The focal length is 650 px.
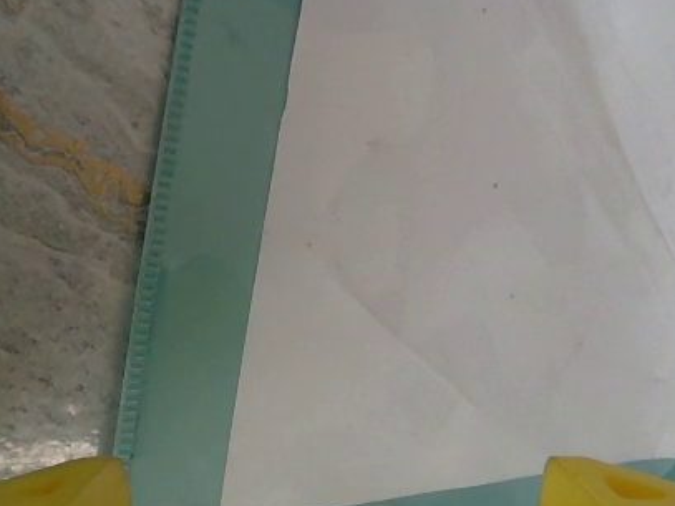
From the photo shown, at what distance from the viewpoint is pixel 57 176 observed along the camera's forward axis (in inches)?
4.11

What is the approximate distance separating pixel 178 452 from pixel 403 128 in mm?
80

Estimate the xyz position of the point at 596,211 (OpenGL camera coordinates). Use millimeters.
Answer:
(71, 11, -180)

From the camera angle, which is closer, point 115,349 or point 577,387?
point 115,349

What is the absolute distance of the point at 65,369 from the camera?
11.1 cm

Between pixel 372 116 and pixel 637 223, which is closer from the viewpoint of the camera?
pixel 372 116

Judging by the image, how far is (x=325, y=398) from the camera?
0.142 m

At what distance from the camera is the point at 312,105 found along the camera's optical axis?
0.126 meters

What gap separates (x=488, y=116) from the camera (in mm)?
152

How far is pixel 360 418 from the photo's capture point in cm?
14.8

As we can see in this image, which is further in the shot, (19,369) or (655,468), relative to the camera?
(655,468)

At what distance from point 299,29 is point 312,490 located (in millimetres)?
97

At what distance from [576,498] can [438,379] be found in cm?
7.9

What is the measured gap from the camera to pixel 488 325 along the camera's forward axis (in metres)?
0.165

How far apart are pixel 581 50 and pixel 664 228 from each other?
0.222ft

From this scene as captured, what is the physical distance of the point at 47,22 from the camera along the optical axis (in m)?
0.099

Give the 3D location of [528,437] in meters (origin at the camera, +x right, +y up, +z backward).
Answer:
(0.053, -0.051, -0.183)

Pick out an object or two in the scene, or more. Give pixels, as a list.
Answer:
- clear film (481, 347)
